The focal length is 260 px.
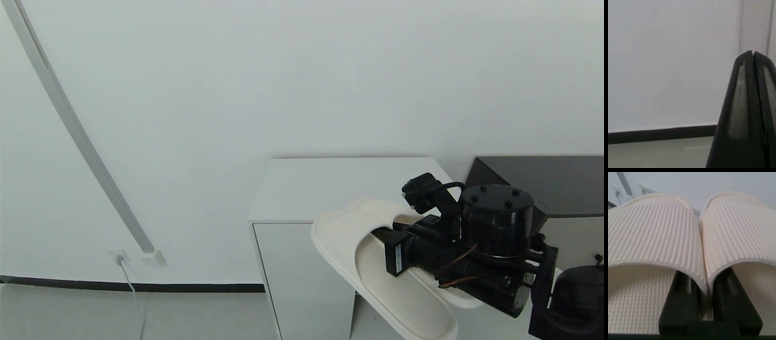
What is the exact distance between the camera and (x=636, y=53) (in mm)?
862

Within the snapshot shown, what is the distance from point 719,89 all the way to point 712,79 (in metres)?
0.059

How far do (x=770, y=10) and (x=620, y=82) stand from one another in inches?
26.26

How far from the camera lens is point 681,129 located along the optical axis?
1.120 metres

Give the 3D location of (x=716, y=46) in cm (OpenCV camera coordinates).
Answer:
(8.3, -12.3, 83.5)

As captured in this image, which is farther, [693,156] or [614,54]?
[693,156]

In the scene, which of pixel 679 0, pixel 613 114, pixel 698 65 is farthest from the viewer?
pixel 613 114

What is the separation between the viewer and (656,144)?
3.821 feet

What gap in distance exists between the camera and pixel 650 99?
1.008m

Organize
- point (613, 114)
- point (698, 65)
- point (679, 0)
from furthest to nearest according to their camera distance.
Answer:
point (613, 114), point (698, 65), point (679, 0)

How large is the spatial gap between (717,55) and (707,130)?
399 mm

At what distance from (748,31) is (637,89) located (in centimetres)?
50.3

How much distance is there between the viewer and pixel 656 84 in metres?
0.954

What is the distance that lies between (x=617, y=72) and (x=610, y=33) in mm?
152

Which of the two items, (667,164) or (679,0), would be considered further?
(667,164)

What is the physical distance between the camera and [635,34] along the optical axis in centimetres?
81.4

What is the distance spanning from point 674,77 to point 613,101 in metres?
0.254

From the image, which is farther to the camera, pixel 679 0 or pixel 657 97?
pixel 657 97

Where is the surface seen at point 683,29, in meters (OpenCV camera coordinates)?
(-0.024, -0.169, 0.795)

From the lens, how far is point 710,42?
826mm

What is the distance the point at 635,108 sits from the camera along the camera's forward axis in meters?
1.042

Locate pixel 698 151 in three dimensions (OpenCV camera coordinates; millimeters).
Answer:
(31, 288, 1114)

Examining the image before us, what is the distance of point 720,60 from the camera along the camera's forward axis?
0.875 m
